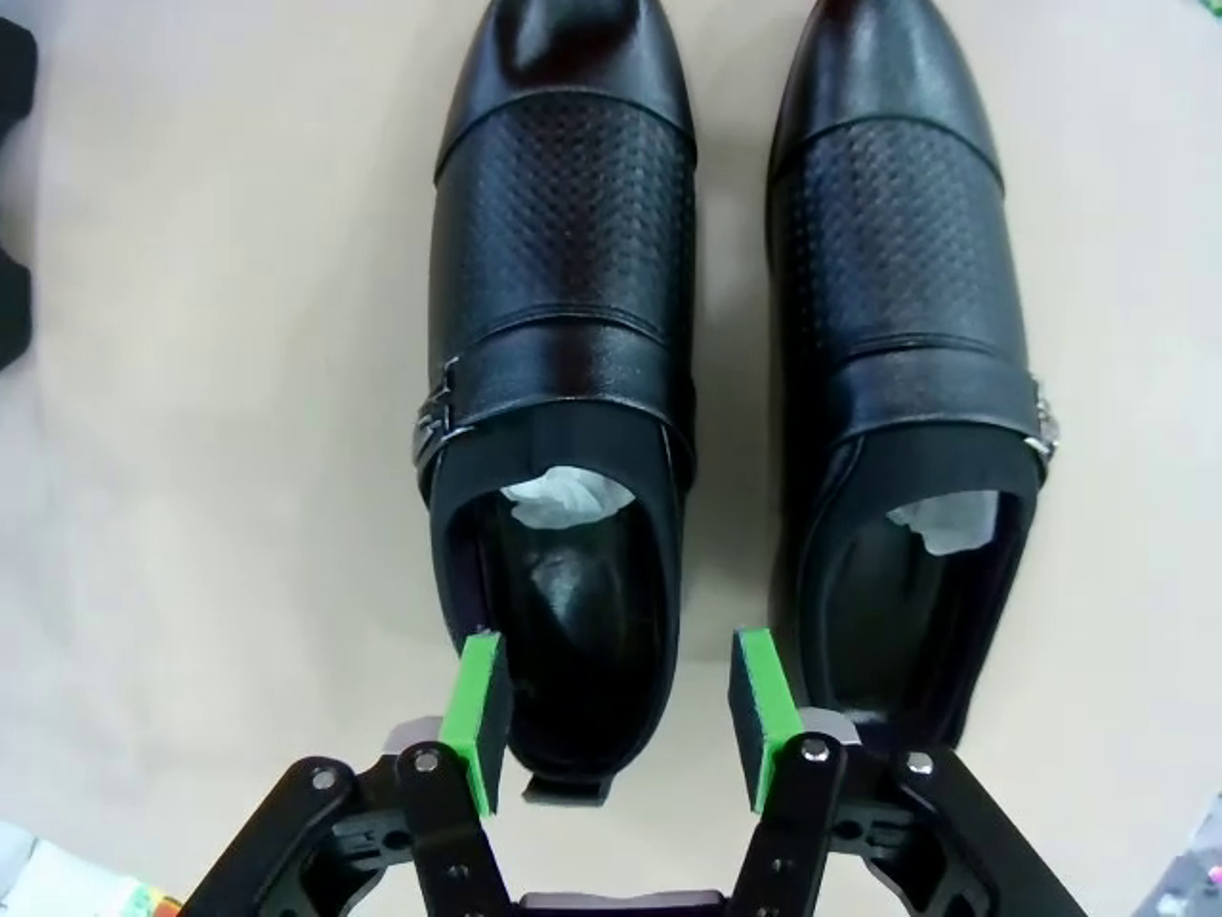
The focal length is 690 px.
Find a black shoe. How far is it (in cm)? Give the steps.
Pixel: (562, 277)
Edges: (428, 400), (694, 400)
Apparent span = 694 - 428 = 266 px
Actual span ≈ 7.1 cm
Distance from the camera = focal length * actual span / apparent span = 690 * 7.1 / 266 = 18.4 cm
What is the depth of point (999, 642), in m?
0.278
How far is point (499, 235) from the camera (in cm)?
17.9
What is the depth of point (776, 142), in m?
0.213
